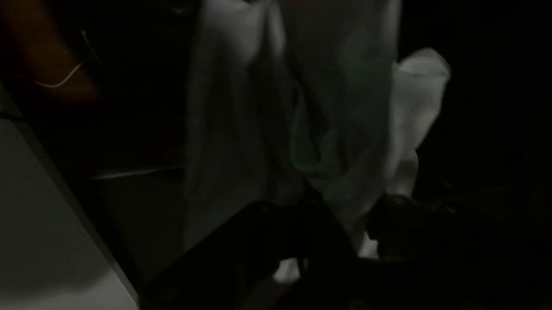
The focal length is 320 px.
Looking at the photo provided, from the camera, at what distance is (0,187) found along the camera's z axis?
0.248 metres

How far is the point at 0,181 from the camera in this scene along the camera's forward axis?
24.5 centimetres

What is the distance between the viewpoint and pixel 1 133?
0.220 metres
